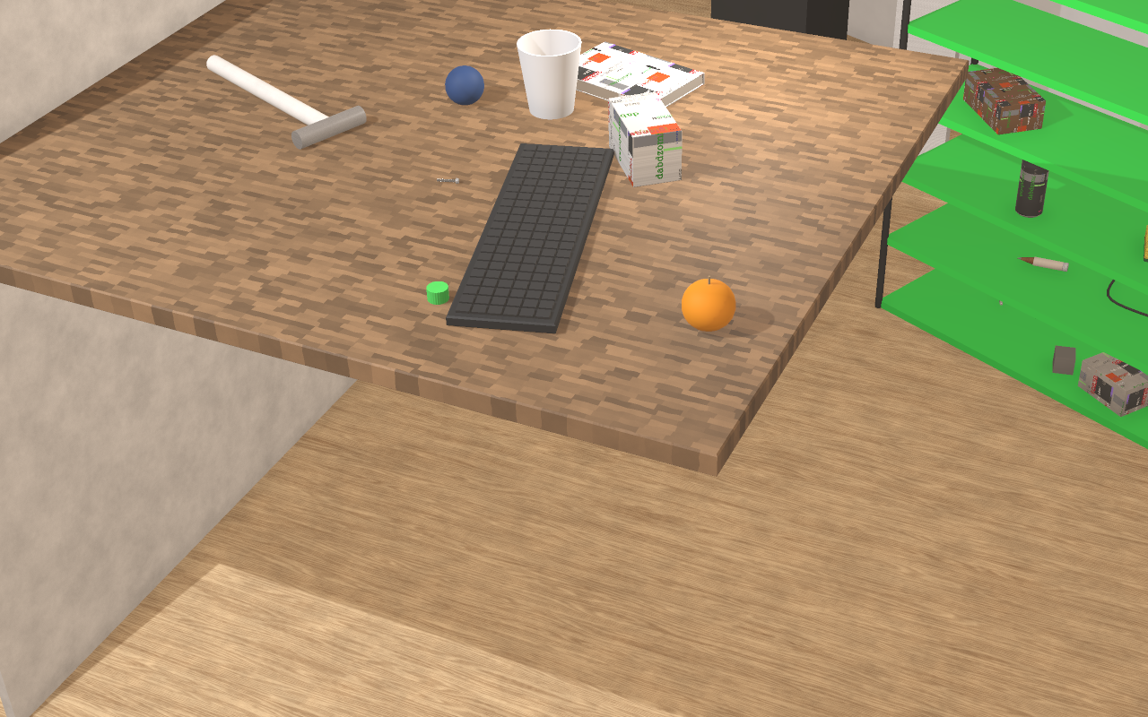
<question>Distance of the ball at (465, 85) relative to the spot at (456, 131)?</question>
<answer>0.08 m.</answer>
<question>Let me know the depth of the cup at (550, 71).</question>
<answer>2.29 m.</answer>
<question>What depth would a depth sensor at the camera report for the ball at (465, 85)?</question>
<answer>2.35 m.</answer>
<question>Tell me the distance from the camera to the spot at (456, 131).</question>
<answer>2.32 m.</answer>
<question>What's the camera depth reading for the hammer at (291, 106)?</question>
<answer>2.35 m.</answer>
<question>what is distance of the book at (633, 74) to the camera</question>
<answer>2.41 m.</answer>
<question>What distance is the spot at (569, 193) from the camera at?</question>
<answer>2.13 m.</answer>
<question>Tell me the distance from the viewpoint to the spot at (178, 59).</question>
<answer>2.54 m.</answer>
